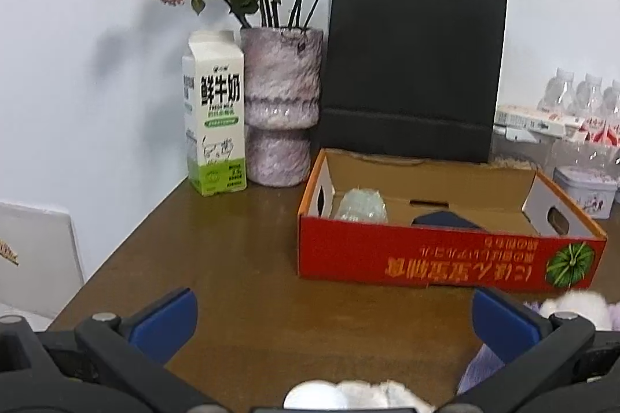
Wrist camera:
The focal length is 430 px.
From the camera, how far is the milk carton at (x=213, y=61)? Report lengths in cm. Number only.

55.4

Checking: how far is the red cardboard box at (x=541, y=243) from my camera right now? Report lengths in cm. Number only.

39.6

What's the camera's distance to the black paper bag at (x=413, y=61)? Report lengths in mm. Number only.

589

